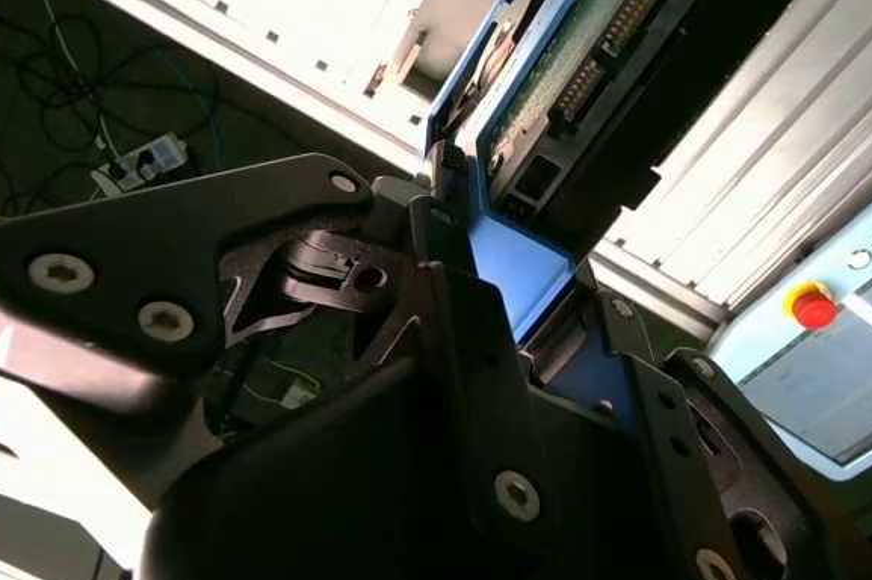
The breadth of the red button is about 1.2 inches.
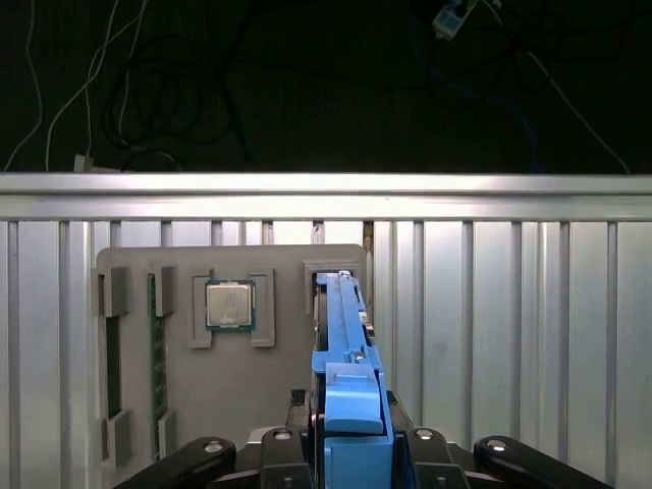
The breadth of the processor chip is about 1.4 inches.
